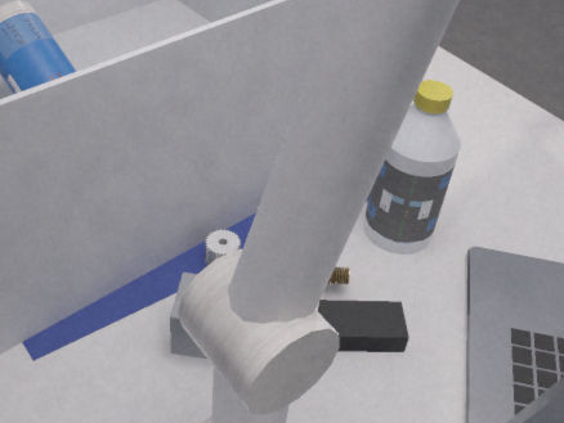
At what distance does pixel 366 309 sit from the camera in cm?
61.9

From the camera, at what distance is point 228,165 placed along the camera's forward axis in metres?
0.647

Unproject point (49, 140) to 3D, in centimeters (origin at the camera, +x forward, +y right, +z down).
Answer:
(49.4, -15.5, -4.7)

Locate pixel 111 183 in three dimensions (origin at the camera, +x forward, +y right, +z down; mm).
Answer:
(558, -128, -21)

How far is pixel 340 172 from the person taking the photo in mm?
325

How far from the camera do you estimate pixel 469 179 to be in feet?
2.584

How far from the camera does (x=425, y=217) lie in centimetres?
66.9

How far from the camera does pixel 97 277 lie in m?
0.609

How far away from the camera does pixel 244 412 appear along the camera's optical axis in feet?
1.373

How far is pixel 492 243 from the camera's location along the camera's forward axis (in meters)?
0.719

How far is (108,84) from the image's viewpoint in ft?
1.648
